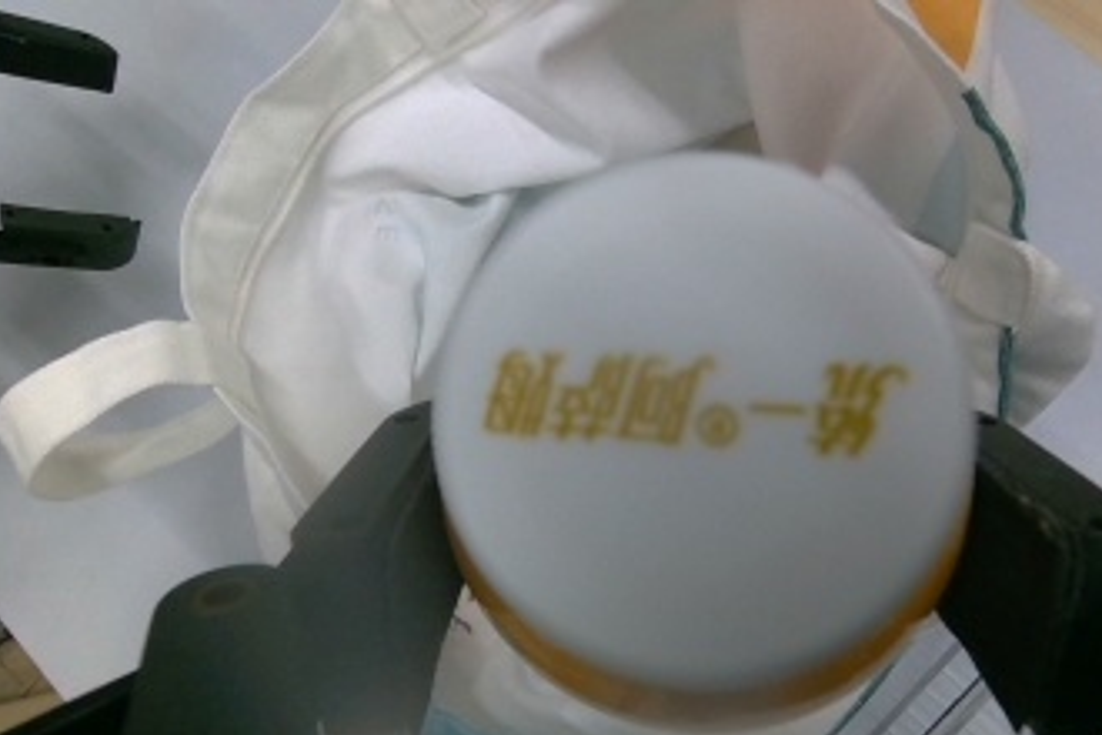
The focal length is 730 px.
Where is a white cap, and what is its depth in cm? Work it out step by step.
Position in the image: (706, 422)
Edge pixels: (641, 166), (769, 709)
Size in pixels = sqrt((769 - 641)**2 + (709 - 166)**2) = 558 px
Actual size ~ 5.9 cm
Distance = focal length * actual size / size in pixels = 730 * 5.9 / 558 = 7.7 cm
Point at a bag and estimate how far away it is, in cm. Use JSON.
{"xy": [452, 105], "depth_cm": 26.1}
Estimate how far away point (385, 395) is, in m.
0.249
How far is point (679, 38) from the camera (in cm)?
25.2
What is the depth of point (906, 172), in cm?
22.2
